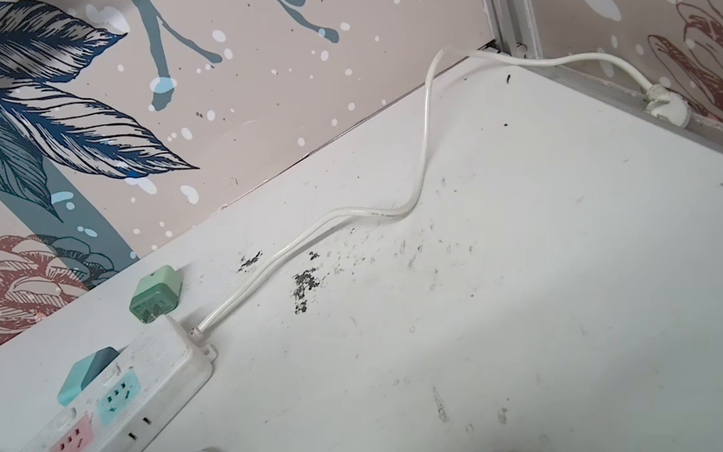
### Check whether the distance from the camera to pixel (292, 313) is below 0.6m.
Yes.

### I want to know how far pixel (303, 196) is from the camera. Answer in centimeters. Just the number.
47.5

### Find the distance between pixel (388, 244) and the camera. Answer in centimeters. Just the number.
35.5

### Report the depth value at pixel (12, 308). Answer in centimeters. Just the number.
58.6

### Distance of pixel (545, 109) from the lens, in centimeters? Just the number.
38.9

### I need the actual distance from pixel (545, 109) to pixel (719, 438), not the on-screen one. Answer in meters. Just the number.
0.273

